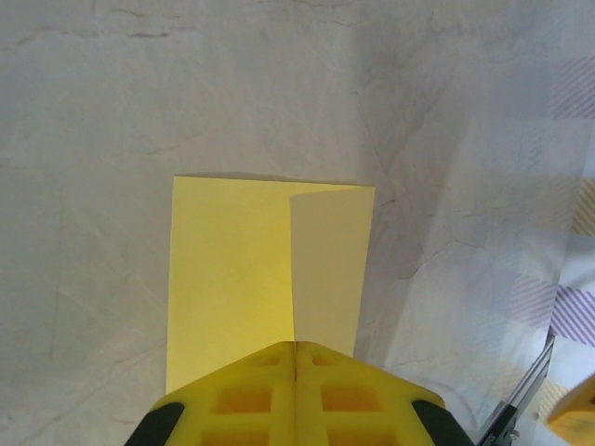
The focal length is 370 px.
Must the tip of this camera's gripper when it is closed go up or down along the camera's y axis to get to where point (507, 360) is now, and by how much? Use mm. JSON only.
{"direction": "down", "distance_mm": 119}

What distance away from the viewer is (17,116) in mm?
73

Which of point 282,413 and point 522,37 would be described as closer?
point 282,413

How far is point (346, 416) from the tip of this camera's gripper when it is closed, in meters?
0.035

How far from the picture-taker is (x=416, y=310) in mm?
219

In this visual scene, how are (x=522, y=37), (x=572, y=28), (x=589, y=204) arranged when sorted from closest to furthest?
1. (x=522, y=37)
2. (x=572, y=28)
3. (x=589, y=204)

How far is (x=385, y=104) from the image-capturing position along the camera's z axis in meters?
0.156

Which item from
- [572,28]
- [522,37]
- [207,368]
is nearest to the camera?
[207,368]

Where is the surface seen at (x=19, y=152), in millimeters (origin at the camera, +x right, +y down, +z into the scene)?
(-56, -15, 74)

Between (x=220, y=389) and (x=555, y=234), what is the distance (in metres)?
0.516

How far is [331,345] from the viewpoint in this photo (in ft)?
0.535

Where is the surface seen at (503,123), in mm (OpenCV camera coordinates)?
(150, -72, 257)

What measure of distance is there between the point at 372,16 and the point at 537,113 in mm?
245

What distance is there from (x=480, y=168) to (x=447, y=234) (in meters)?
0.055

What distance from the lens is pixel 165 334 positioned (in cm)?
10.6

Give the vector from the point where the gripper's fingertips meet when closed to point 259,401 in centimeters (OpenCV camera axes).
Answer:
(-0.7, 0.0, -2.0)

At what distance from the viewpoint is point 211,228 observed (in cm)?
10.9

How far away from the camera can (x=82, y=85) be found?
0.079 m

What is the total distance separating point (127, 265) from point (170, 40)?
0.058 metres

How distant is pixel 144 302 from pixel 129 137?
44 millimetres

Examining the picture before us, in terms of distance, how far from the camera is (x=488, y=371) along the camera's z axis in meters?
0.362

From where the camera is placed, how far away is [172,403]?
0.208ft

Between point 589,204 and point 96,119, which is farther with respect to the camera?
point 589,204

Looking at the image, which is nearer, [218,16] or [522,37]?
[218,16]

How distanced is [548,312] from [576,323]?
0.102m

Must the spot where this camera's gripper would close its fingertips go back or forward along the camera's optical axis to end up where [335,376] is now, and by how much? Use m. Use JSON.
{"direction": "back", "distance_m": 0.021}

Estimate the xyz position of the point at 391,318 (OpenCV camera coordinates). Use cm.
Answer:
(5.5, 5.1, 20.0)
